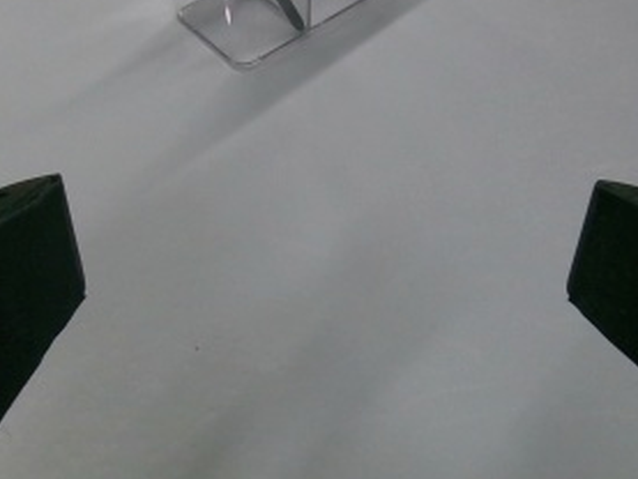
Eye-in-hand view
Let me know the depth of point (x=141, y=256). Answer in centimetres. 18.7 centimetres
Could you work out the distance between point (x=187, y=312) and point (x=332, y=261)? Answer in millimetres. 57 millimetres
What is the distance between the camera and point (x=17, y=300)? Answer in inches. 2.8 inches
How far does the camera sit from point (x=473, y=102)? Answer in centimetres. 23.5 centimetres
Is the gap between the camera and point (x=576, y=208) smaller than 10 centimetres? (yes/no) no
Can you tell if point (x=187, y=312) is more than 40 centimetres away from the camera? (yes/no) no
